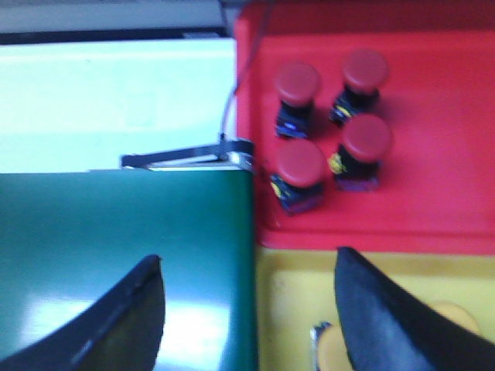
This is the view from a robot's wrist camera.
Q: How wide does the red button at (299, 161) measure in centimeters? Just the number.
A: 3.6
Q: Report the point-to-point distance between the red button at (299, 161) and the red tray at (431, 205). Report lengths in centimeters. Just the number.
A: 14.4
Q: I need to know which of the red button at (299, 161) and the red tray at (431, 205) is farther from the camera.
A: red tray
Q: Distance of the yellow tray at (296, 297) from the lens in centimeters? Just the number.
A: 32.1
